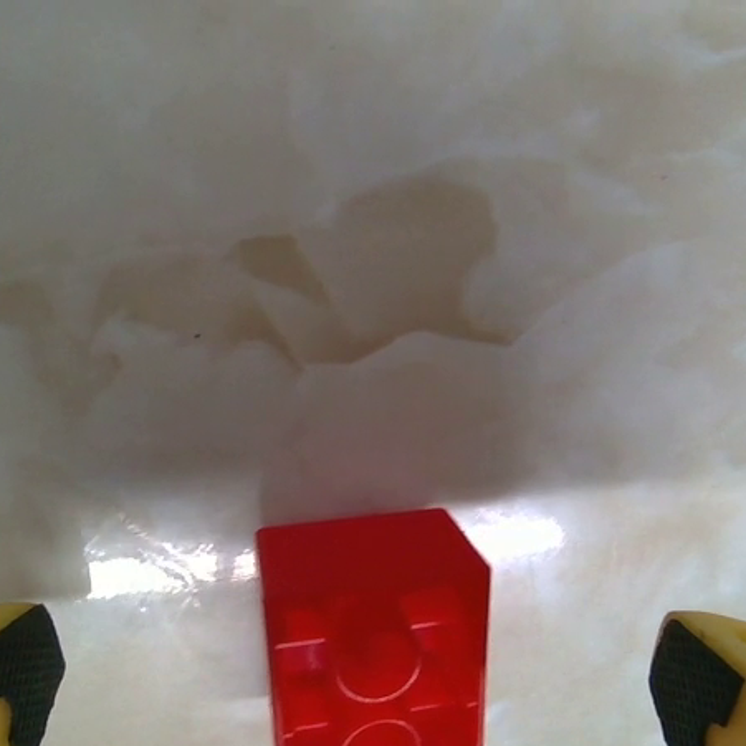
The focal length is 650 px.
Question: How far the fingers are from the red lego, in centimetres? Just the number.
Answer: 0.9

